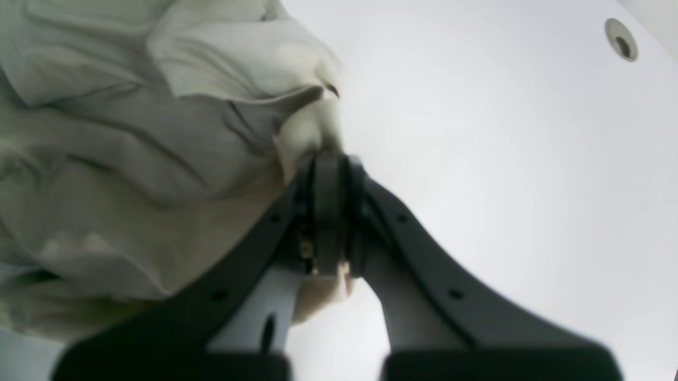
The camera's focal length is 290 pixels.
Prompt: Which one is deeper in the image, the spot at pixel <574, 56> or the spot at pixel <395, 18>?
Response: spot at pixel <574, 56>

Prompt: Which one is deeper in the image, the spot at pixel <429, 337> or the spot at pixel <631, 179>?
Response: spot at pixel <631, 179>

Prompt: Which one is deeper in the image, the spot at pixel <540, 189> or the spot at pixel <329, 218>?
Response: spot at pixel <540, 189>

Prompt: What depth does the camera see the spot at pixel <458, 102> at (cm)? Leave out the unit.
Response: 29.7

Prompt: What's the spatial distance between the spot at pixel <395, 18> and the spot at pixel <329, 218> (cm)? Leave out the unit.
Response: 27.9

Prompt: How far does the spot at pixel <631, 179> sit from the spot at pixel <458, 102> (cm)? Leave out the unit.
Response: 23.6

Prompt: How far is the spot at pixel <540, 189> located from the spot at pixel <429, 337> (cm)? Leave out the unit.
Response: 30.8

